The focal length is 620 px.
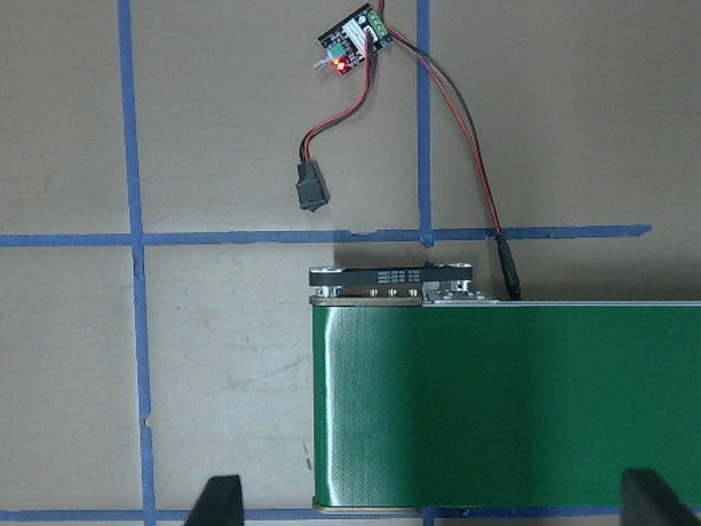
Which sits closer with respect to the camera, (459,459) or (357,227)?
(459,459)

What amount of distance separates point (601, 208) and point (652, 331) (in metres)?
0.116

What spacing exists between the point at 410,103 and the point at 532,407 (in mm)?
255

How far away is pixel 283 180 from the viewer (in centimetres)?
51.2

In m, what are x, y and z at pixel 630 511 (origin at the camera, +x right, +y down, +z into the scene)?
(0.063, 0.056, 0.137)

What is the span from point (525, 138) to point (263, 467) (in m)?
0.354

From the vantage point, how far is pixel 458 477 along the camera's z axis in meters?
0.446

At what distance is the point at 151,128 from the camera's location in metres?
0.514

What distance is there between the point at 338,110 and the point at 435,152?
87mm

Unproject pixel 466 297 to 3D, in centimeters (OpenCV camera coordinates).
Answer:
(8.7, 2.6, 46.3)

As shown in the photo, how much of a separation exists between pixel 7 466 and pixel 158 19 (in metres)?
0.400

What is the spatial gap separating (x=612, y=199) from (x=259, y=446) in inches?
14.19

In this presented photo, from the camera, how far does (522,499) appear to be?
0.445 meters

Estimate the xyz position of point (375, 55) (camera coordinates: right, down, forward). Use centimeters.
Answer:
(2.1, -16.7, 49.8)

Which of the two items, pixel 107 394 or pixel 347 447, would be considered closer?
pixel 347 447

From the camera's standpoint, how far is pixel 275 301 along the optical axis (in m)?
0.521

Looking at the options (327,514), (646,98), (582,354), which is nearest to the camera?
(582,354)

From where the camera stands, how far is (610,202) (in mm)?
499

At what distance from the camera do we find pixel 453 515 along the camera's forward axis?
529 millimetres

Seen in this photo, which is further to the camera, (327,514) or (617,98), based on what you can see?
(327,514)

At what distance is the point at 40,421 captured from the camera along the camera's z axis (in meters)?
0.541

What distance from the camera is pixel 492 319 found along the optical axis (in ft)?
1.433

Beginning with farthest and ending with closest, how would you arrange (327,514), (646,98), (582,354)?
(327,514) > (646,98) > (582,354)
